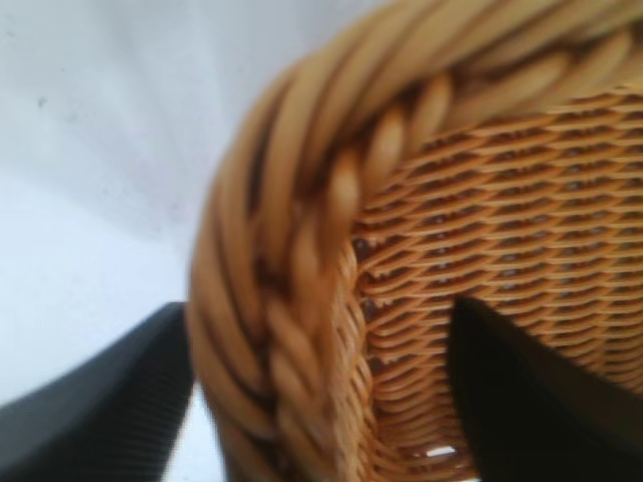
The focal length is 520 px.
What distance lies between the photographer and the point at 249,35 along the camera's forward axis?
136mm

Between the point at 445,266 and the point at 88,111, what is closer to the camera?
the point at 88,111

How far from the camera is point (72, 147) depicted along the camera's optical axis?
0.134 meters

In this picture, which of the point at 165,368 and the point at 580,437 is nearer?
the point at 580,437

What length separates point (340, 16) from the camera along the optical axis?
0.140m

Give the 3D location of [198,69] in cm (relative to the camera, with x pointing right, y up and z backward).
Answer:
(-3.4, 4.1, -13.6)

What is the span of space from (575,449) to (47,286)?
0.134 metres

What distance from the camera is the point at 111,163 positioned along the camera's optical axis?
13.8 centimetres

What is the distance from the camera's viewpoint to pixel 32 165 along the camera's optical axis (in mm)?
133

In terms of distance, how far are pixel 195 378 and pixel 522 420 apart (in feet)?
0.235

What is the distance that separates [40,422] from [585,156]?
15.3 centimetres

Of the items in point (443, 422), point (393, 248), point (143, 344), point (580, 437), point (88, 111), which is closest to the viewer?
point (580, 437)

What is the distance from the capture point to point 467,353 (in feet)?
0.362

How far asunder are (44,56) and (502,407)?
0.419 ft

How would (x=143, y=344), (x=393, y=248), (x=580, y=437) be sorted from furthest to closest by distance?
(x=393, y=248)
(x=143, y=344)
(x=580, y=437)

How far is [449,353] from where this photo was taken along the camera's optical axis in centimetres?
12.5

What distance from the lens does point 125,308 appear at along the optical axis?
0.500 ft

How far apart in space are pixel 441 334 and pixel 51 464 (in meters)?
0.128

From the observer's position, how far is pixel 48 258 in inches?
5.59

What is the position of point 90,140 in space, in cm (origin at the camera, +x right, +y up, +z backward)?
(-6.1, 2.3, -13.5)

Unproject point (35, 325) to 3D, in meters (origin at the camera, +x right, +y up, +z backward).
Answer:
(-0.082, -0.028, -0.147)

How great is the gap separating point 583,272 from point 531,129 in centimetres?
5.5

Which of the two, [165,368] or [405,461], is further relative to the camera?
[405,461]
